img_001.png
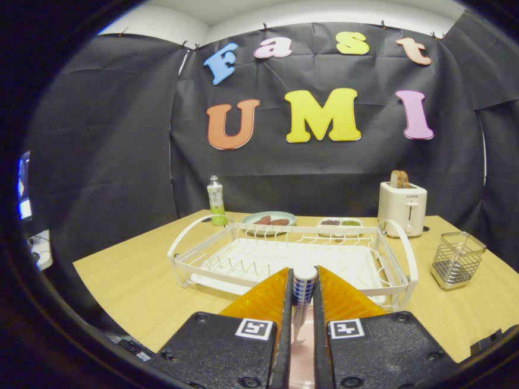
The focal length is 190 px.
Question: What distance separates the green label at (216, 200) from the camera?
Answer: 702 mm.

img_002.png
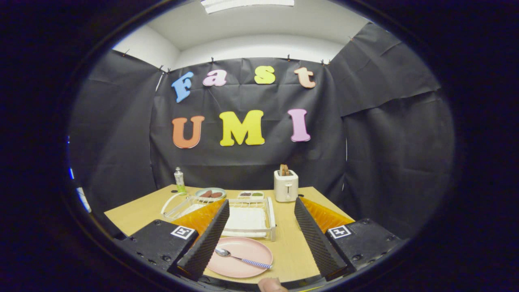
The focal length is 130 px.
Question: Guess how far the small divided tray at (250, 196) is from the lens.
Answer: 775 mm.

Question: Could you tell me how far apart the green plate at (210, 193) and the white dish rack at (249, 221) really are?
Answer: 419 mm.

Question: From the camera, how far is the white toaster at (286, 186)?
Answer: 663 mm.

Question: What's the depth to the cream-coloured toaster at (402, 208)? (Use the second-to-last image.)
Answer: 434 mm.

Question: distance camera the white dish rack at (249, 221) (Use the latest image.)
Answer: 458 mm.

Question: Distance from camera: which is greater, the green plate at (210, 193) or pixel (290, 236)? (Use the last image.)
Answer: The green plate at (210, 193).

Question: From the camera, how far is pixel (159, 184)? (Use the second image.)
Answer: 902 mm.

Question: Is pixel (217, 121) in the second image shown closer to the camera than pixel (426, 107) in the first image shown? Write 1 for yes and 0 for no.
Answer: 0

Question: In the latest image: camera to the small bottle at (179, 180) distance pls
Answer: 675 mm.

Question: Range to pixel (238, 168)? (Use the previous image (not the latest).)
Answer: 940 mm.

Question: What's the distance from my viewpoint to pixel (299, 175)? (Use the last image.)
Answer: 1005 mm.

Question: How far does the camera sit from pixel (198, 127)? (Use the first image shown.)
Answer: 987 mm.

